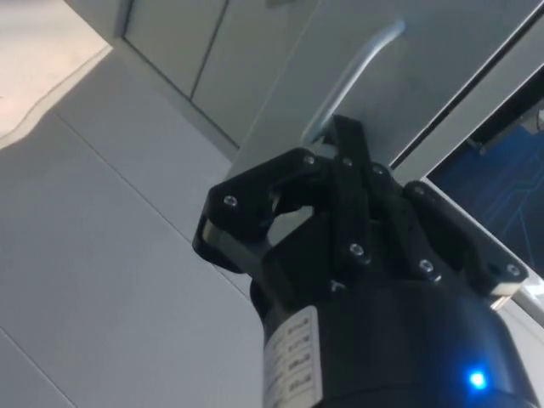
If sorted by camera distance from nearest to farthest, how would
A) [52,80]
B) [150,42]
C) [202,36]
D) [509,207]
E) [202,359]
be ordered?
[202,36], [150,42], [52,80], [202,359], [509,207]

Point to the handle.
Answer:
(352, 76)

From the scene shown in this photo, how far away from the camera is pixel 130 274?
1.11m

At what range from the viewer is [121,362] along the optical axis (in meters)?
1.08

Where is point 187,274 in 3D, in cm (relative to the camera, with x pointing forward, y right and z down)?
(111.5, -18.6, 13.2)

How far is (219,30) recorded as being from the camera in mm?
355

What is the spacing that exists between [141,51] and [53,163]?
31.71 inches

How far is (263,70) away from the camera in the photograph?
35.1 cm

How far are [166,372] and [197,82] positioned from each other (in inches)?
32.37

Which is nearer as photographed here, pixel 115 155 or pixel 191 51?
pixel 191 51

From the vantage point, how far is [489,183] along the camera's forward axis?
2.54 m

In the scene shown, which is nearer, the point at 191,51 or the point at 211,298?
the point at 191,51

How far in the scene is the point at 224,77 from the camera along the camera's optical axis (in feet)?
1.24

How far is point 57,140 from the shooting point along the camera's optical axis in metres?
1.14

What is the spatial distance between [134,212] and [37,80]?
615 mm

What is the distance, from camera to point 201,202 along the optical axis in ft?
3.75

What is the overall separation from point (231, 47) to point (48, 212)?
34.93 inches

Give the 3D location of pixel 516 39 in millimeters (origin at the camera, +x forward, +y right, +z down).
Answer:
(248, 115, -83)
